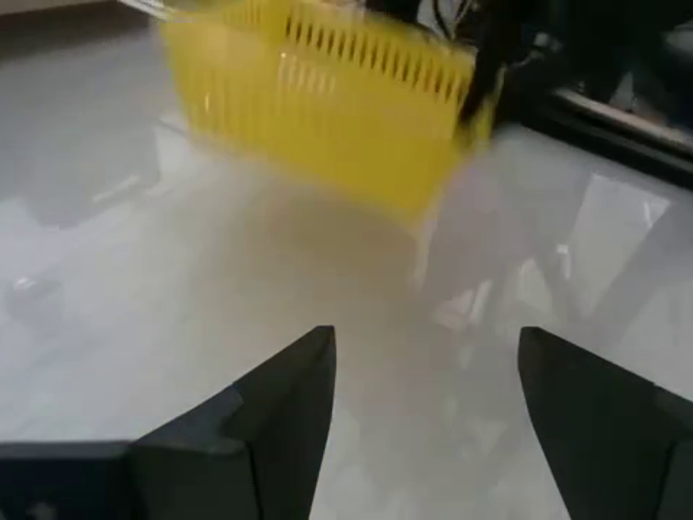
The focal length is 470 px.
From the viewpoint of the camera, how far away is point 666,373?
257 millimetres

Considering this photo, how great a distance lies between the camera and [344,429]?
0.197 meters

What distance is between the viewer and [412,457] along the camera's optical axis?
0.193 meters

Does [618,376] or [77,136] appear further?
[77,136]

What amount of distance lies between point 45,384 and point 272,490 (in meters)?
0.161

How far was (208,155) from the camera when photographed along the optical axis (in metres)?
0.327

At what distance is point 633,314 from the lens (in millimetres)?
289

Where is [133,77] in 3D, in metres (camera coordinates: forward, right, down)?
(0.386, -0.168, -0.145)

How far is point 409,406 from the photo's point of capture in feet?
0.692

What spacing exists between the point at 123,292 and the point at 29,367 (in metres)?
0.049

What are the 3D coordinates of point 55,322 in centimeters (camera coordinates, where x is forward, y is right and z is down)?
(20.9, -12.3, 2.7)

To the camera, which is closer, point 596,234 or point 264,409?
point 264,409

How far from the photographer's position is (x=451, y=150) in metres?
0.210

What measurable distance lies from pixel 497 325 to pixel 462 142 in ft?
0.355

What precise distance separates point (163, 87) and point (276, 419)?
0.381 metres

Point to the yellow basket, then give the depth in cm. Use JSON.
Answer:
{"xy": [325, 94], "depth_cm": 21.5}

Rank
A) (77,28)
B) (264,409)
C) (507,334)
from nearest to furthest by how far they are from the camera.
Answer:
(264,409) → (507,334) → (77,28)

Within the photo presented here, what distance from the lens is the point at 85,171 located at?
0.287 metres
